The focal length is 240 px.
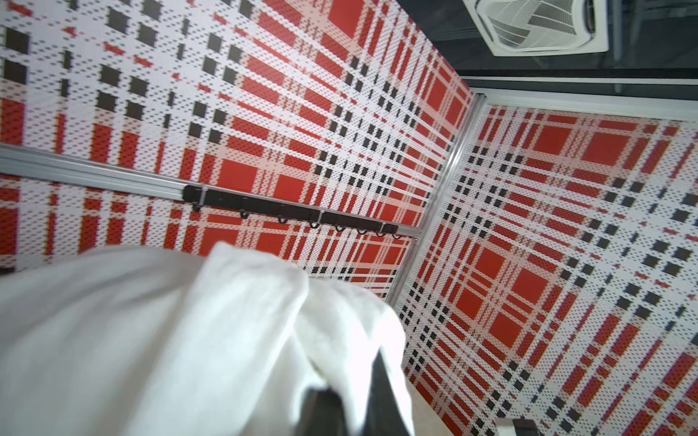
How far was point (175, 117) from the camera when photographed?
1.355 ft

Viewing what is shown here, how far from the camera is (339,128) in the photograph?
59.4 centimetres

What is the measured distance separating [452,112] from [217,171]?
0.72m

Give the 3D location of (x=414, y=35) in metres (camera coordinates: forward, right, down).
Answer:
(0.611, 0.157, -0.422)

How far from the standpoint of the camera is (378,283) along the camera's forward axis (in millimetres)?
956

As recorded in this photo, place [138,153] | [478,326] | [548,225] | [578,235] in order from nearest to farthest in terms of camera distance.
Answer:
1. [138,153]
2. [578,235]
3. [548,225]
4. [478,326]

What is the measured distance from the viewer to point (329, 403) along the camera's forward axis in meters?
0.07

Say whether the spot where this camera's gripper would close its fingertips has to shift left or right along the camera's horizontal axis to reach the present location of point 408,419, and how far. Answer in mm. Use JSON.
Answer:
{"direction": "right", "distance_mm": 24}

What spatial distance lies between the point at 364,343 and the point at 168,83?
49.2 cm

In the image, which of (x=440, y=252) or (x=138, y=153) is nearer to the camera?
(x=138, y=153)

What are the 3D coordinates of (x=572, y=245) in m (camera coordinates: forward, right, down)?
(0.633, 0.572, 0.073)

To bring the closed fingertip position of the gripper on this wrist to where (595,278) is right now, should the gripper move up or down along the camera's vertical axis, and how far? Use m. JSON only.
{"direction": "down", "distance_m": 0.091}

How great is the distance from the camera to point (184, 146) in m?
0.44

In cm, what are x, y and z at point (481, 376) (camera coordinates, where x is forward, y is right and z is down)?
(74.2, 39.3, 45.7)

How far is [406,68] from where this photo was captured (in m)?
0.64

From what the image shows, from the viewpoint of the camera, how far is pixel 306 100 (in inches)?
20.64

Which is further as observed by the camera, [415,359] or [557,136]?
[415,359]

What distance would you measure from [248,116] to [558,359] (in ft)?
2.98

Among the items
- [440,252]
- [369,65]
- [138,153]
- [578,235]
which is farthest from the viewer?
[440,252]

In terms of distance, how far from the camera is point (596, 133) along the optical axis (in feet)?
2.07

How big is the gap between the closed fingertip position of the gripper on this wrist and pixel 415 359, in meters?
0.97

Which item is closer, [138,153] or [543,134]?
[138,153]

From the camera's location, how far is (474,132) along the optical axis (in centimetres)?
86.8

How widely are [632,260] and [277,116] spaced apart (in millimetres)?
842

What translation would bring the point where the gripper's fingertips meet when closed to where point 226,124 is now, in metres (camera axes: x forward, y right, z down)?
(0.364, -0.235, -0.212)

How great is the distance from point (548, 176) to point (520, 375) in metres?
0.53
